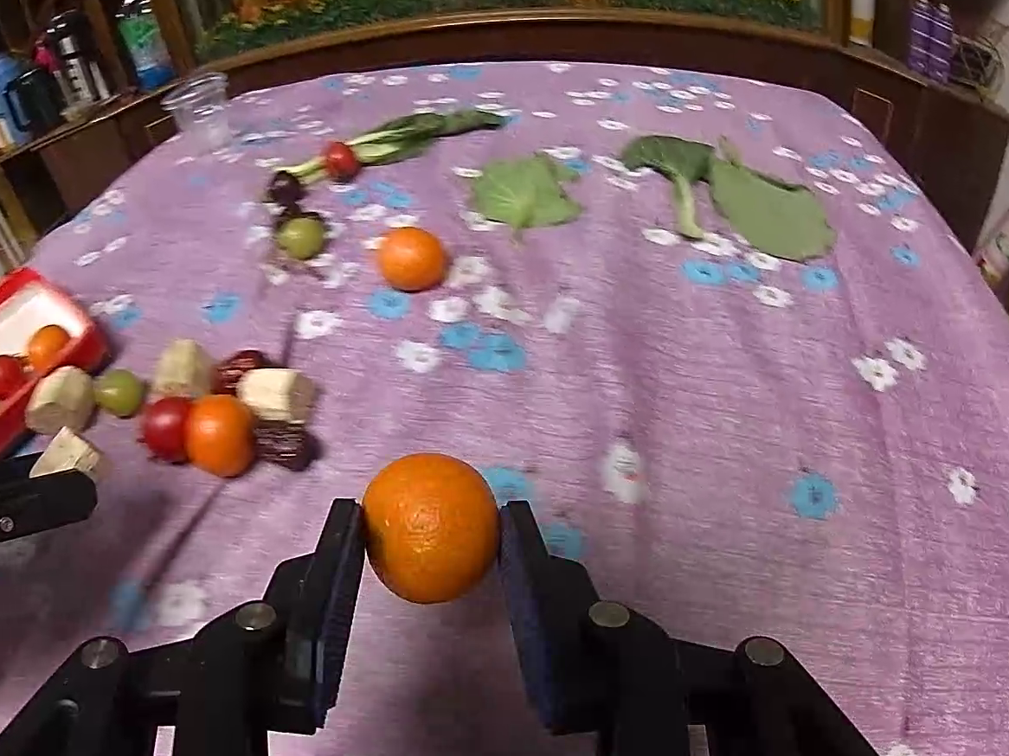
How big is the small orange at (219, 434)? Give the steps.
Actual size: about 3.3 cm
Edges: (219, 394), (219, 476)
Size in the image = 476 - 394 = 82 px
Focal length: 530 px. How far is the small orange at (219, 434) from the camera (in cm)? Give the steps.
Distance = focal length * actual size / size in the image = 530 * 3.3 / 82 = 21.3 cm
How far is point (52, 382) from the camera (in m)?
0.240
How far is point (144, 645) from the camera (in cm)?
16.4
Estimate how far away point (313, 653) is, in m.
0.071
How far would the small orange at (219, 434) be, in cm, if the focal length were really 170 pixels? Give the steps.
Distance = focal length * actual size / size in the image = 170 * 3.3 / 82 = 6.8 cm
